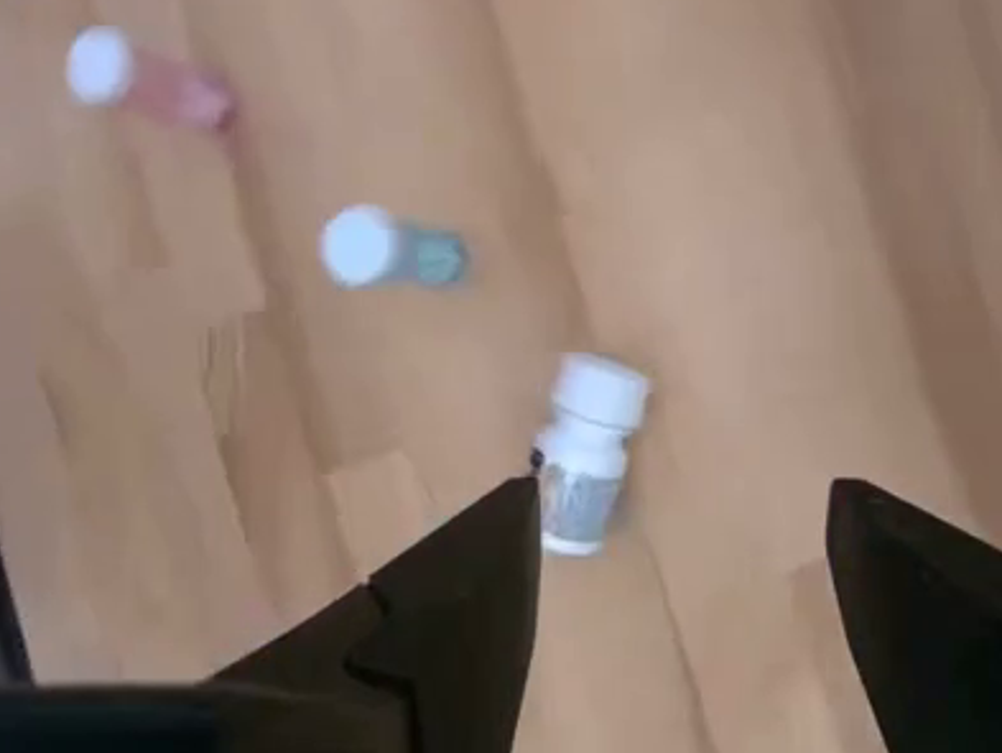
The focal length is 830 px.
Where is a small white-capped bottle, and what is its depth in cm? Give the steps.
Position in the image: (602, 391)
Opposite edges: (552, 552), (609, 362)
Apparent size = √((609 − 552)² + (552 − 362)²) = 198 px
Actual size ≈ 7.4 cm
Distance = focal length × actual size / apparent size = 830 × 7.4 / 198 = 31.0 cm
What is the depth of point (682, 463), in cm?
31.5
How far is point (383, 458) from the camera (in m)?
0.351
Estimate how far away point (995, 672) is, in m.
0.068
